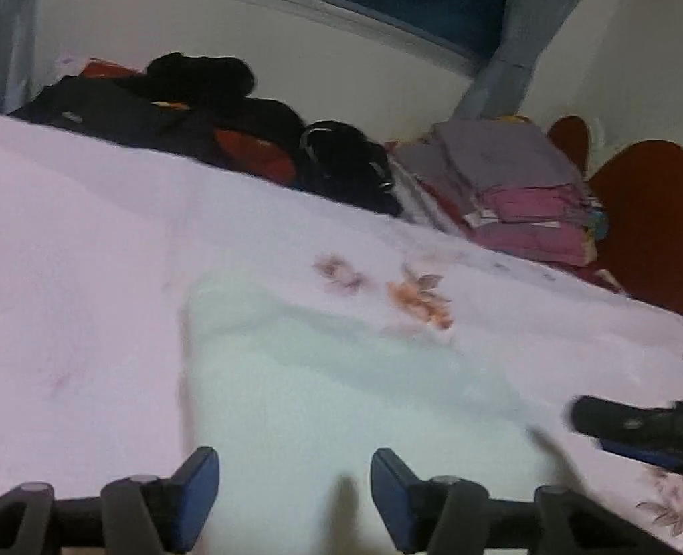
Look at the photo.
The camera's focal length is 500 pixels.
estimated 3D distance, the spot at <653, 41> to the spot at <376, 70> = 121.0 cm
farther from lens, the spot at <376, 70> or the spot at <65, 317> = the spot at <376, 70>
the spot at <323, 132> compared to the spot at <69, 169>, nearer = the spot at <69, 169>
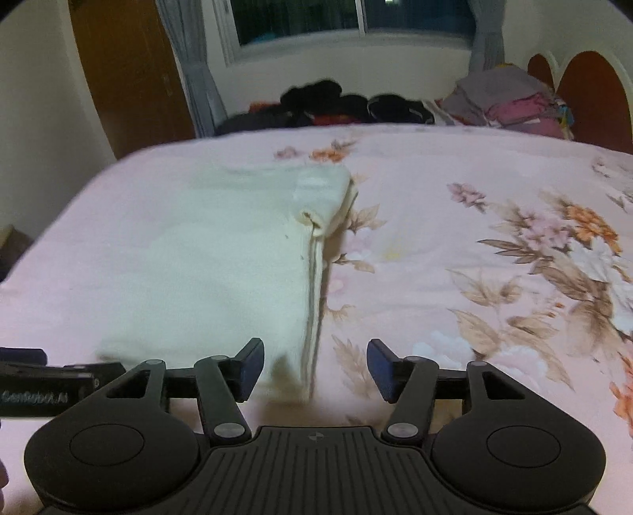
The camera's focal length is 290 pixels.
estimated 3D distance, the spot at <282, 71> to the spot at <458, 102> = 109.5 cm
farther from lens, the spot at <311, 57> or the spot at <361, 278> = the spot at <311, 57>
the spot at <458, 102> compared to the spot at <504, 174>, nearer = the spot at <504, 174>
